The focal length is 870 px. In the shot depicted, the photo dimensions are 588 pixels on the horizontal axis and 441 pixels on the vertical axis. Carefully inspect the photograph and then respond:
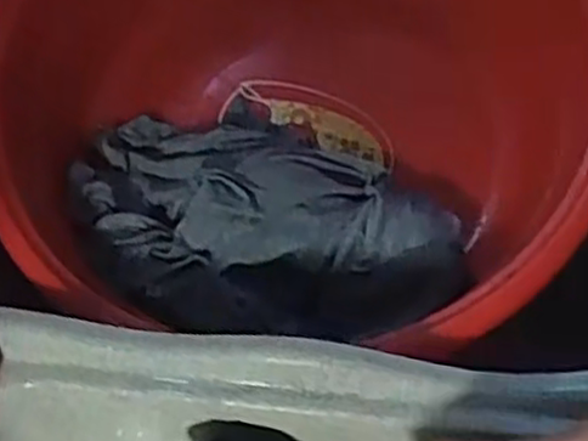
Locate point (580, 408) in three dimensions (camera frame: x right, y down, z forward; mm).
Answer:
(176, 116, 540)

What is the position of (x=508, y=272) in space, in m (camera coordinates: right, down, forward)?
(0.151, 0.037, 0.619)

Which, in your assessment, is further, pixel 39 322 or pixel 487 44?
pixel 487 44

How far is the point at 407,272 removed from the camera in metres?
0.708

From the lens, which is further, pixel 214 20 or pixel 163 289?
pixel 214 20

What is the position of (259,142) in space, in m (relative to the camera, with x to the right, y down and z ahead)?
(-0.031, -0.070, 0.787)

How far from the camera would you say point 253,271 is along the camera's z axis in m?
0.714

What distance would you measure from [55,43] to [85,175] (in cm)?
32.8

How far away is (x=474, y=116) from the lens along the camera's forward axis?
3.170ft

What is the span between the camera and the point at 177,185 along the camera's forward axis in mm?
788

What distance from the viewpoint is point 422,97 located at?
0.970 metres

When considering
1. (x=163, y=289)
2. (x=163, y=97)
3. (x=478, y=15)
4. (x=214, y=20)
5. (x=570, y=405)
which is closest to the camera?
(x=570, y=405)

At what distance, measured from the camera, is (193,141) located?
823mm

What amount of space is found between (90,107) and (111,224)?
371 mm

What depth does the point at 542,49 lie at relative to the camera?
2.869ft

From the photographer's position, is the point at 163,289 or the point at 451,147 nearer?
the point at 163,289

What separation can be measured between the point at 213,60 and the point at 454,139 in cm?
29.4

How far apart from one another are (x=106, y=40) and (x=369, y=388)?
616 millimetres

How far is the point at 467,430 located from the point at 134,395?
222mm

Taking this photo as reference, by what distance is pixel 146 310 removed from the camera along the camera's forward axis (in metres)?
0.723

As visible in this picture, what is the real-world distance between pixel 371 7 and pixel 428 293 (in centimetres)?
33.0

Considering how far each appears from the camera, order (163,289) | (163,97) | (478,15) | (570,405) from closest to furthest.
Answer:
(570,405) < (163,289) < (478,15) < (163,97)

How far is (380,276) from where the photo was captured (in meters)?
0.711
